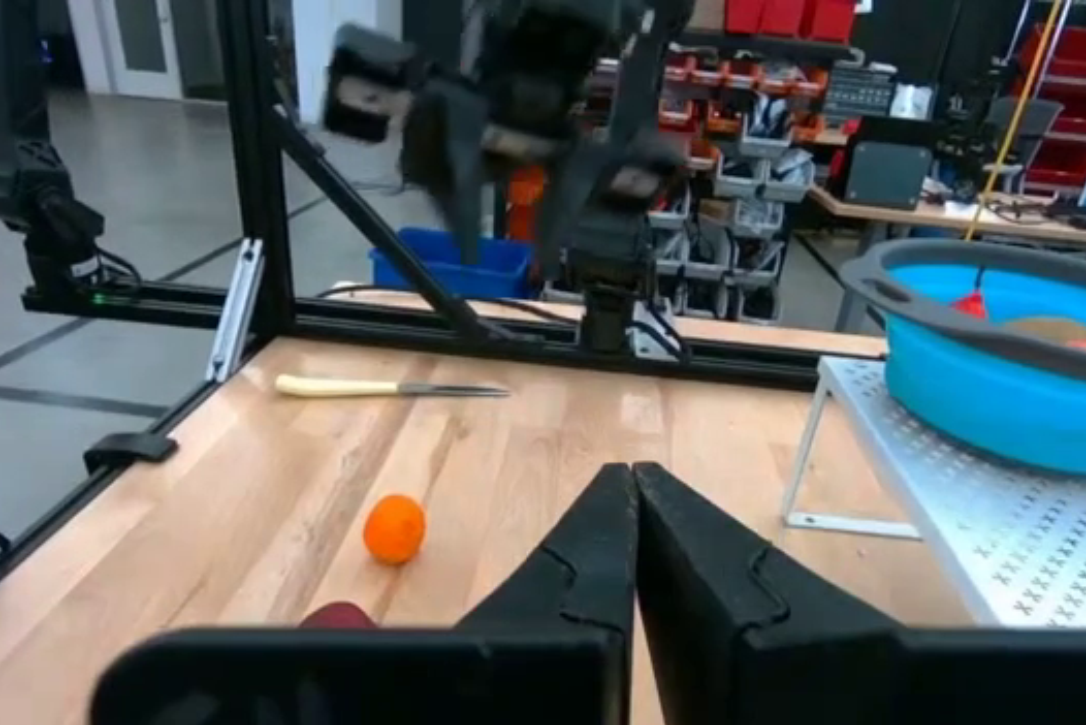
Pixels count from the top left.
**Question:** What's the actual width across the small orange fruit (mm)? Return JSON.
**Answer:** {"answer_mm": 38}

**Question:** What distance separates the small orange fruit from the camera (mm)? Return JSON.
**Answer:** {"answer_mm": 427}

